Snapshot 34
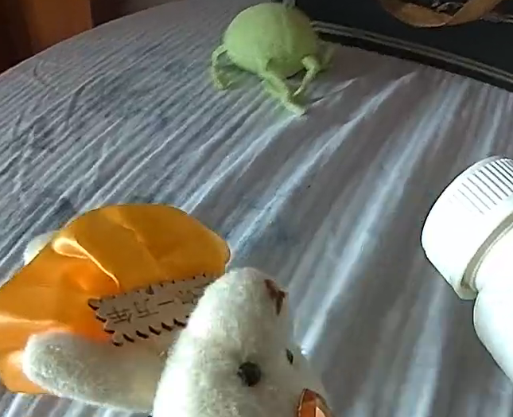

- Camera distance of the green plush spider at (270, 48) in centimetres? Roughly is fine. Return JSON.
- {"value_cm": 33}
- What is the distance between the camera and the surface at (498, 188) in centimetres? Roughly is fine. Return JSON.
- {"value_cm": 13}
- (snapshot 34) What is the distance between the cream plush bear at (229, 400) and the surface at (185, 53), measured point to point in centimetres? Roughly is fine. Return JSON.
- {"value_cm": 34}
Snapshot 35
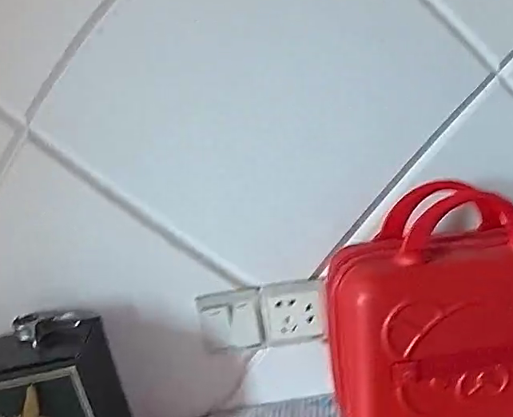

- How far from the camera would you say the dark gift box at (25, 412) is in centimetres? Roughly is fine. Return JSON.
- {"value_cm": 49}
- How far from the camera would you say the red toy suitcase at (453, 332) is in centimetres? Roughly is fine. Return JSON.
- {"value_cm": 46}
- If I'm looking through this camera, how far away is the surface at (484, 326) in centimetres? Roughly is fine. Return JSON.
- {"value_cm": 46}
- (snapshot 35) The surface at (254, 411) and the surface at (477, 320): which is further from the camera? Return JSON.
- {"value": "surface at (254, 411)"}
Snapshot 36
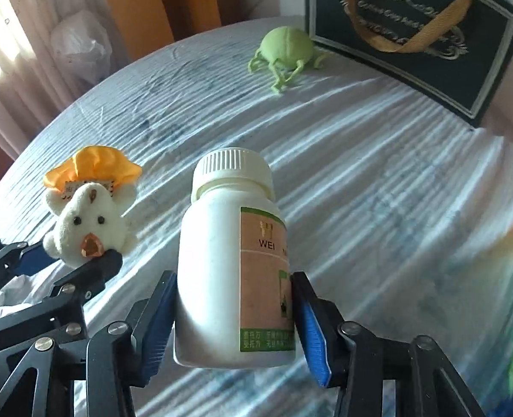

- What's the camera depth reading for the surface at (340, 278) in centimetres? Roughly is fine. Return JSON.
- {"value_cm": 17}
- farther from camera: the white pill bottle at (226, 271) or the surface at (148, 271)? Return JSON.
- {"value": "surface at (148, 271)"}
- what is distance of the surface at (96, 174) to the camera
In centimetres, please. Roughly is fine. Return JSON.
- {"value_cm": 16}
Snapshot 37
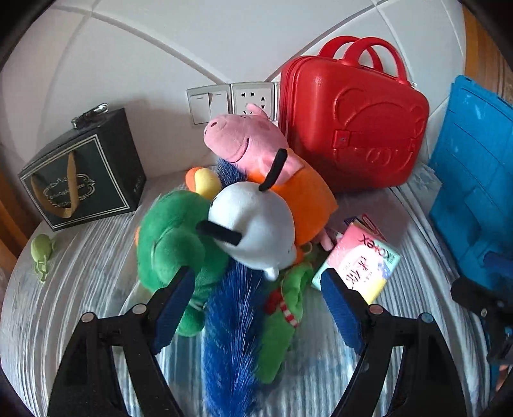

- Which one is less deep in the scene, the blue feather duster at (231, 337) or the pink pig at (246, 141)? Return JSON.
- {"value": "blue feather duster"}
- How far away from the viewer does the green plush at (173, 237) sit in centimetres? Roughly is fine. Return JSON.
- {"value_cm": 12}
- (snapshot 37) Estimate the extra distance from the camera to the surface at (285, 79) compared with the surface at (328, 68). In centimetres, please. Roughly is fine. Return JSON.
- {"value_cm": 6}
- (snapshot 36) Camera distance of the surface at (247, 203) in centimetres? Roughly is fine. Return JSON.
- {"value_cm": 11}
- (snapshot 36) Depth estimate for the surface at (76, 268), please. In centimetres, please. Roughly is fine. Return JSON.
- {"value_cm": 13}
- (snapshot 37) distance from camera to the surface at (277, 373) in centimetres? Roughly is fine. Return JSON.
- {"value_cm": 16}
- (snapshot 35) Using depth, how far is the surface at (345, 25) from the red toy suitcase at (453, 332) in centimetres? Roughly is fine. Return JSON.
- {"value_cm": 38}
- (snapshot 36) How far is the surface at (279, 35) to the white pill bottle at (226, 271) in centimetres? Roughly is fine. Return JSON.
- {"value_cm": 29}
